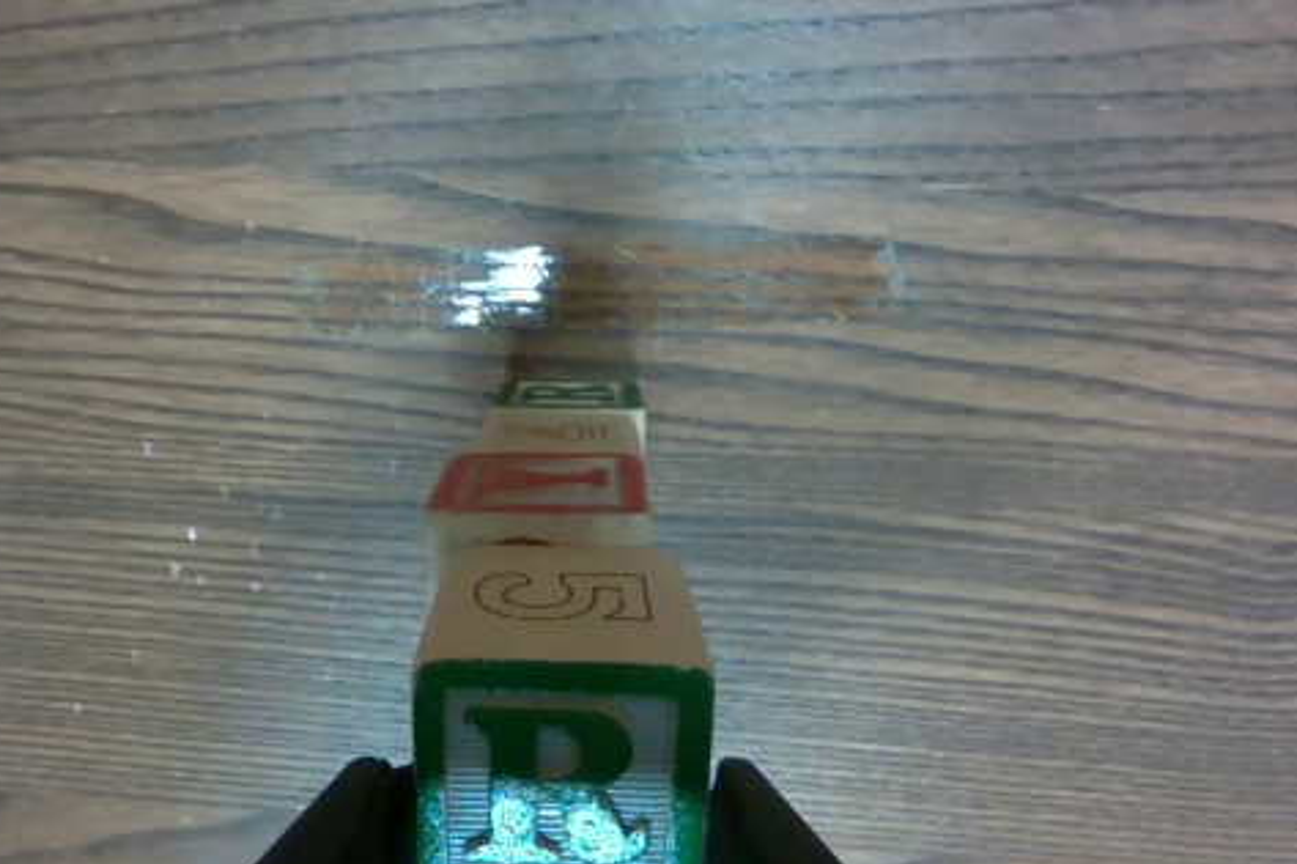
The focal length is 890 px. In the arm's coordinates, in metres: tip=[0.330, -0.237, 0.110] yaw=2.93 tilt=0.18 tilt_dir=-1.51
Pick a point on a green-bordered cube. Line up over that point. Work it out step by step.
Green-bordered cube: at (566, 673)
Where the gripper would land: (522, 812)
Offset right in the image: about 0.004 m
Offset up in the image: about 0.018 m
Image right, in the arm's axes = (cos(yaw), sin(yaw)) = (cos(2.93), sin(2.93)) = (-0.978, 0.210)
Image up, in the arm's axes = (-sin(yaw), cos(yaw)) = (-0.210, -0.978)
Move = offset right * image right + offset up * image up = 0.004 * (-0.978, 0.210) + 0.018 * (-0.210, -0.978) = (-0.008, -0.017) m
Goal = tip + move = (0.330, -0.237) + (-0.008, -0.017) = (0.322, -0.254) m
Length of the move = sqrt((-0.008)^2 + (-0.017)^2) = 0.019 m
Lined up before moving (within 0.02 m)? 0.019 < 0.02, so yes
